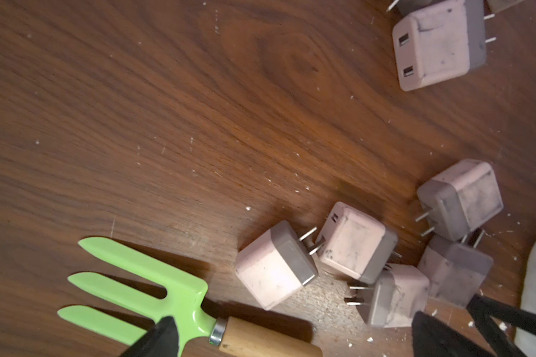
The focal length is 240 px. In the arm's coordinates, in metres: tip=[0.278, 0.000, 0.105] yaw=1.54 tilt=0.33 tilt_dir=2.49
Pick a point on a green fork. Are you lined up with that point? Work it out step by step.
Green fork: at (240, 338)
Spot straight below the gripper: (272, 240)
Gap right in the picture ≈ -0.024 m
Gap up in the picture ≈ -0.071 m
Picture right, in the arm's axes = (cos(yaw), sin(yaw)) = (cos(1.54), sin(1.54)) = (0.031, 1.000)
Picture up, in the arm's axes = (-sin(yaw), cos(yaw)) = (-1.000, 0.031)
Move = gap right × picture right + gap up × picture up = -0.024 × (0.031, 1.000) + (-0.071) × (-1.000, 0.031) = (0.070, -0.026) m
Target = tip + move = (0.278, 0.000) + (0.070, -0.026) = (0.348, -0.026) m
Length of the move = √(0.070² + (-0.026)²) = 0.075 m
Lined up (within 0.02 m)? 0.075 ≥ 0.02, so no
